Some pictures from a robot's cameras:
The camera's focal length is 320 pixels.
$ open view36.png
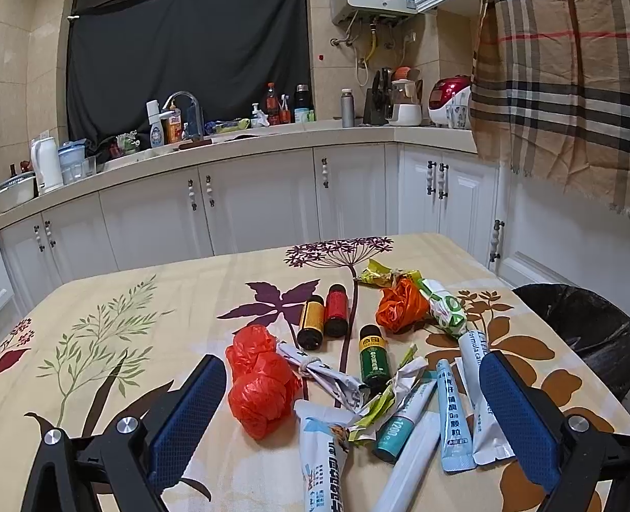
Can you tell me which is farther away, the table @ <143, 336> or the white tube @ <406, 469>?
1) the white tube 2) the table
2
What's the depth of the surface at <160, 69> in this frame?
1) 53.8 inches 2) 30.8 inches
1
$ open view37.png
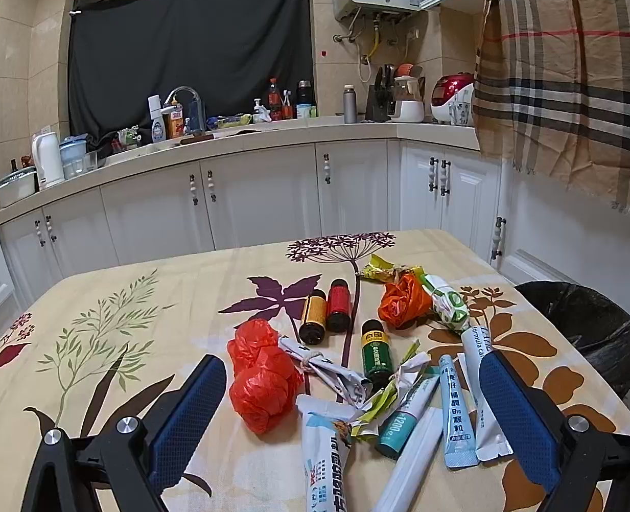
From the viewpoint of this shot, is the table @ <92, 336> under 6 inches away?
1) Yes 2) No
2
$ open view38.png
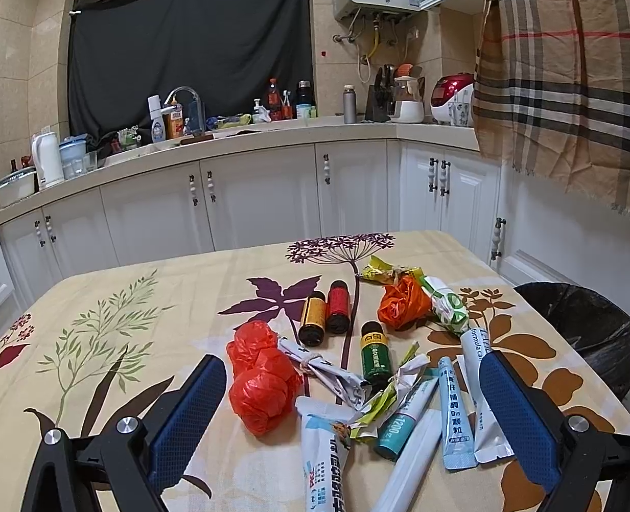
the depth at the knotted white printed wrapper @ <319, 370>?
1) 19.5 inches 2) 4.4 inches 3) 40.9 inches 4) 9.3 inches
4
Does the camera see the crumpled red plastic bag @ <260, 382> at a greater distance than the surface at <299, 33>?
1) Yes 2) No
2
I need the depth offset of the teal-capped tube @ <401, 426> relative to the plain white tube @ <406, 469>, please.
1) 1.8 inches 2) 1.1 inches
2
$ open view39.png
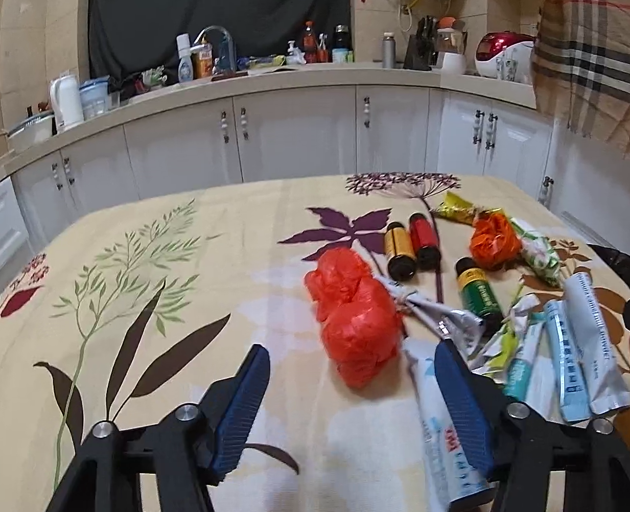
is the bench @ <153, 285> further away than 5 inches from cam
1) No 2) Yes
2
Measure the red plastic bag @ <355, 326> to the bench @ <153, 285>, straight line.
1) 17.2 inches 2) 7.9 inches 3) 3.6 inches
2
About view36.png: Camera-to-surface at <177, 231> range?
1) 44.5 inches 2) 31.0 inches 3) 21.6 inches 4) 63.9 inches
1
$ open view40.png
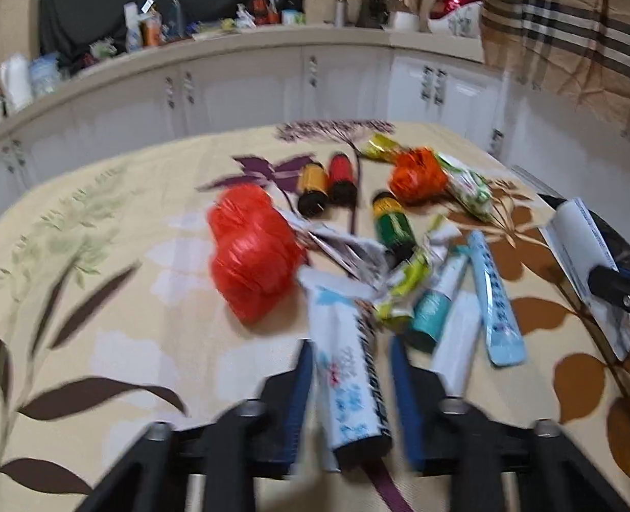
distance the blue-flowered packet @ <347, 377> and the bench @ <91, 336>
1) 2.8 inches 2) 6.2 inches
2
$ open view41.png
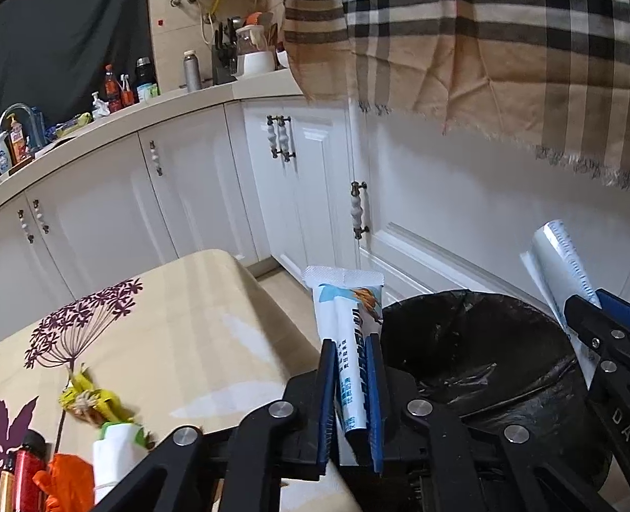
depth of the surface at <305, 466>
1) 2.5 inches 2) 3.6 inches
1
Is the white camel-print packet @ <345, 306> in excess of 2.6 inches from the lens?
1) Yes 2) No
1
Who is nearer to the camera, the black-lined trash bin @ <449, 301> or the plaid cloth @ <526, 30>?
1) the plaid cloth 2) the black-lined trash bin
1
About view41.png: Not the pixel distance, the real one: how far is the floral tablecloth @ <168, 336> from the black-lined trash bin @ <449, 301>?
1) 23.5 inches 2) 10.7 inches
2
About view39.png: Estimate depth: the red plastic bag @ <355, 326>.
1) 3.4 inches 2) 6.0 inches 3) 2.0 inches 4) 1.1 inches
2
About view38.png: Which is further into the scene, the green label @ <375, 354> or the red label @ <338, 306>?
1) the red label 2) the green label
1
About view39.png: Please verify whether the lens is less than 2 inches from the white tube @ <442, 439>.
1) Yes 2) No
2
